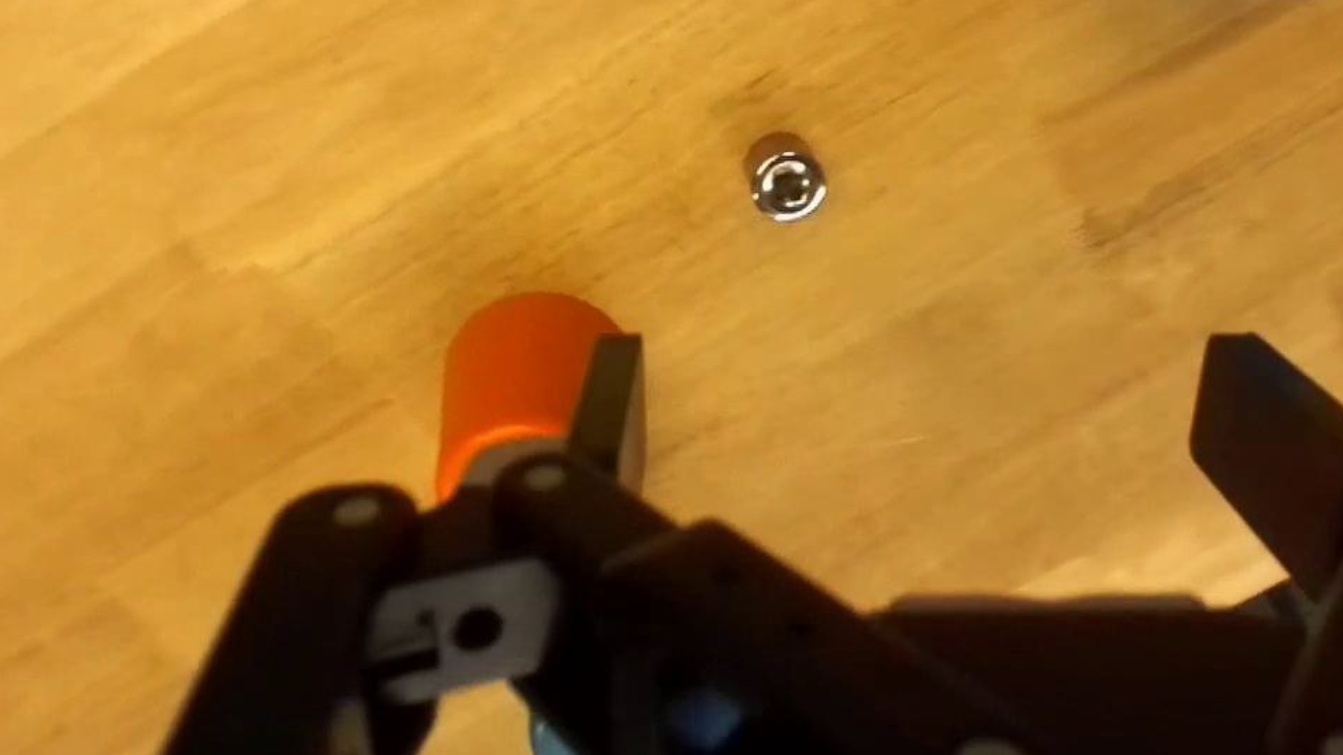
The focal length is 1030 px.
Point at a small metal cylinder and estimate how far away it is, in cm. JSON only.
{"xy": [787, 176], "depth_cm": 37.7}
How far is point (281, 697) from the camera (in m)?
0.081
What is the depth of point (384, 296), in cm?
39.9
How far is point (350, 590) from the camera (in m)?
0.093
